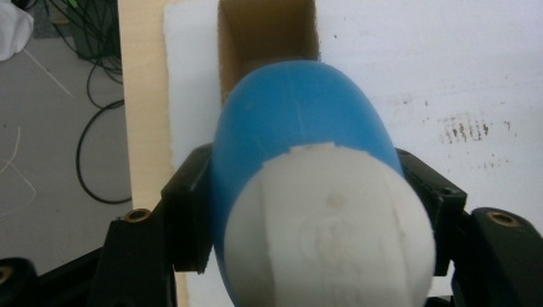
### The spot at pixel x=17, y=140 or the spot at pixel x=500, y=201, farther from camera?
spot at pixel x=17, y=140

### Estimate depth: the spot at pixel x=468, y=173. Report lengths in inches.
16.3

### How far away does the spot at pixel x=77, y=186 sit from the point where this was shot? Report lengths in inches.
44.6

